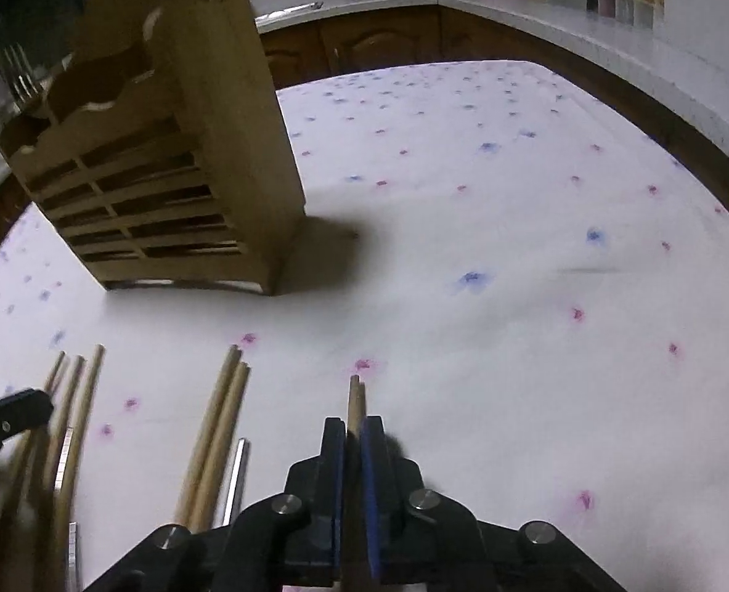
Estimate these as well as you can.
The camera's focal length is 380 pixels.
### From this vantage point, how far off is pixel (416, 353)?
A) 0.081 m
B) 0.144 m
B

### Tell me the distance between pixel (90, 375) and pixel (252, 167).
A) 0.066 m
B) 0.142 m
B

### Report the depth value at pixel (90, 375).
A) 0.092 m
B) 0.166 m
B

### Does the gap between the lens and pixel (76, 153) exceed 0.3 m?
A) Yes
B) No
B

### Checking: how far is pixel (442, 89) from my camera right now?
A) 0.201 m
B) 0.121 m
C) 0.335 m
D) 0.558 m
C

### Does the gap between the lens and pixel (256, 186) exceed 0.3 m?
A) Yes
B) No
B

